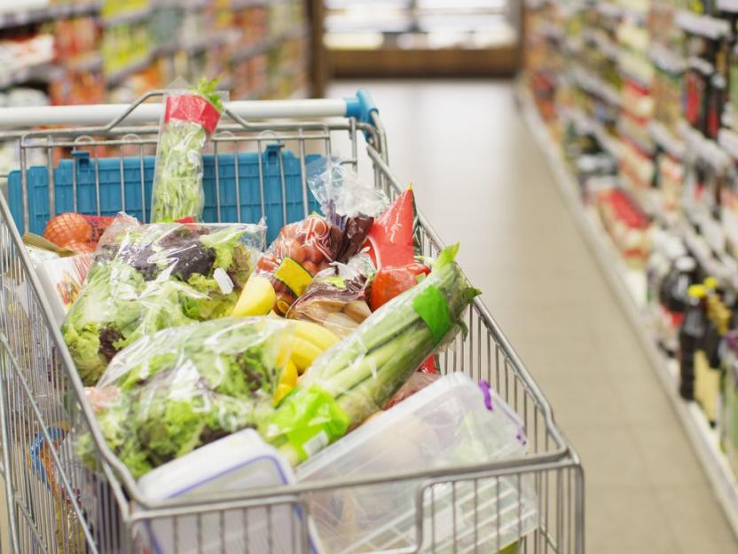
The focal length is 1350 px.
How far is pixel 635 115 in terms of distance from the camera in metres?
7.29

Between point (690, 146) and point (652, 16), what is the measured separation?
5.02 feet

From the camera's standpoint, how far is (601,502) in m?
4.08

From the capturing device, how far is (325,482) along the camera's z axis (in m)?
1.42

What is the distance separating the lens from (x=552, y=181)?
1018 centimetres

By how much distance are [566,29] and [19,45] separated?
6154mm

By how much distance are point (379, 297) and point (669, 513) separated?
242cm

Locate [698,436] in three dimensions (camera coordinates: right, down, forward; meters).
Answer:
(1.08, 0.52, 4.43)

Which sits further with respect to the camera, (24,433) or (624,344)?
(624,344)

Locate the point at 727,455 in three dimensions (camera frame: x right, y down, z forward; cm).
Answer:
(109, 54, 410)

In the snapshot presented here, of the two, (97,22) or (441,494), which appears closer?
(441,494)

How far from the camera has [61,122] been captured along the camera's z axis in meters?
2.40

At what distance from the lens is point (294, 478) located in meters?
1.49

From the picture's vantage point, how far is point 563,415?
492cm

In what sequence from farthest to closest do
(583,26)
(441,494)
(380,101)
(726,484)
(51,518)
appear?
(380,101)
(583,26)
(726,484)
(51,518)
(441,494)

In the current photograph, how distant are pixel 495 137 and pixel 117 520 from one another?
37.0ft

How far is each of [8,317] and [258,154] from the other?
23.3 inches

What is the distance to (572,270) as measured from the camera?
24.1ft

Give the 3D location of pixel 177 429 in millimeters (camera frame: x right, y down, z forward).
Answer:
(-216, 172, 1527)

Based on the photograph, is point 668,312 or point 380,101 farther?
point 380,101

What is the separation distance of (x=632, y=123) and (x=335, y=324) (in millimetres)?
5811

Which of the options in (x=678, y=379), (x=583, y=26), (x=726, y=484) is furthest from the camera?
(x=583, y=26)

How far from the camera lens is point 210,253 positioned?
1.91 metres
